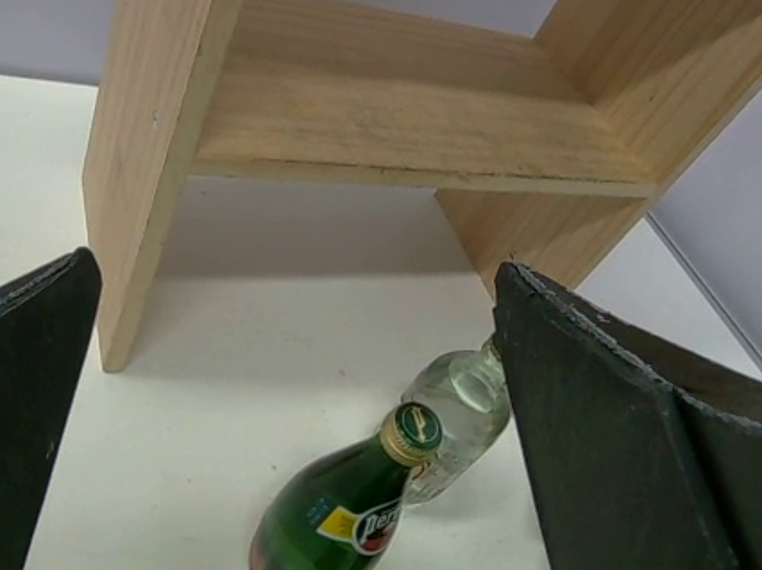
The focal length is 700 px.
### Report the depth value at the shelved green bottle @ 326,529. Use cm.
36.6 centimeters

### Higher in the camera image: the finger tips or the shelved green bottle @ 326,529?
the finger tips

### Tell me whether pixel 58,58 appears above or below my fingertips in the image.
above

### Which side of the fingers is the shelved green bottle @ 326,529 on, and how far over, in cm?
right by 0.8 centimeters

